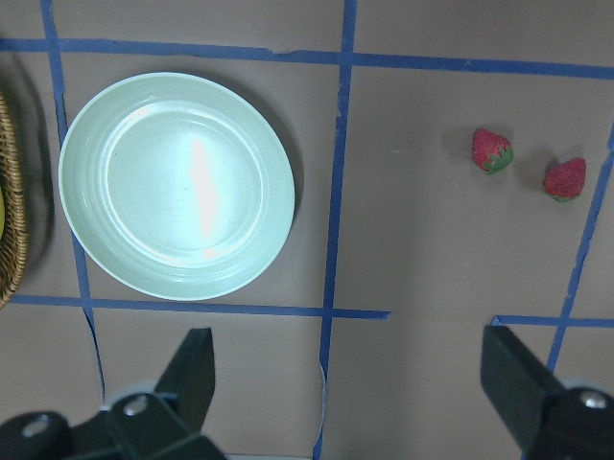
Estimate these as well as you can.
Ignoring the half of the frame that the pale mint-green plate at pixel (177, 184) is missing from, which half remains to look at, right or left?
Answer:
Left
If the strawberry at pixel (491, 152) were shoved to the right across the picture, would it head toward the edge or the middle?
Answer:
The edge
